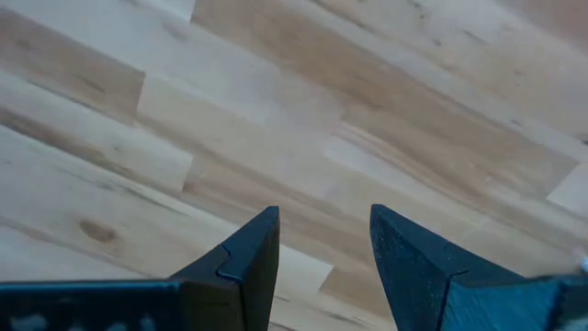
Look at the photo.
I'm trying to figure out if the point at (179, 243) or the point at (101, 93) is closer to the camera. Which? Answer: point at (101, 93)
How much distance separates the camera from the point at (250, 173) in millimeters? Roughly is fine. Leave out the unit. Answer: 234
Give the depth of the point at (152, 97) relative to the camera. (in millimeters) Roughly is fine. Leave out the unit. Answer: 216
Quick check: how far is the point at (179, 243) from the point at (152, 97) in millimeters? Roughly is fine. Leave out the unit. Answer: 127
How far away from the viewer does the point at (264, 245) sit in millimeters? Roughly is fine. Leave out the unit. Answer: 75
